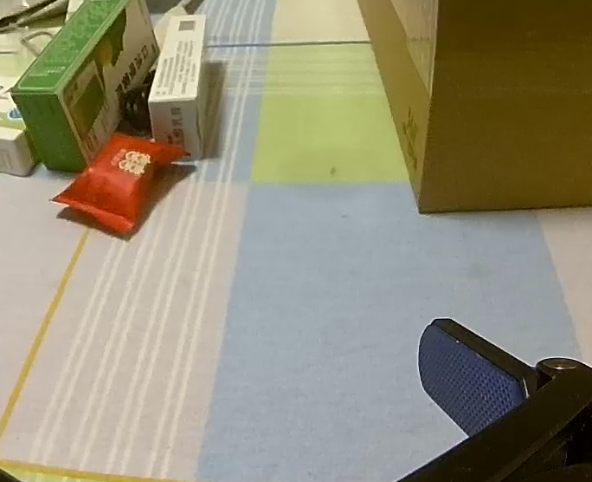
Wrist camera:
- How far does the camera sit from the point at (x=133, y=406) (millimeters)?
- 225 mm
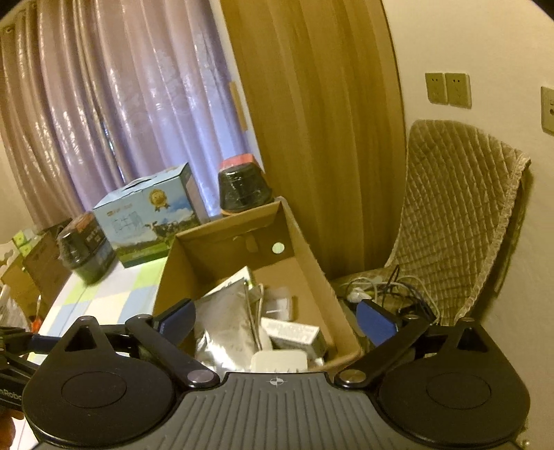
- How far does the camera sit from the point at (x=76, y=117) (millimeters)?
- 1122 mm
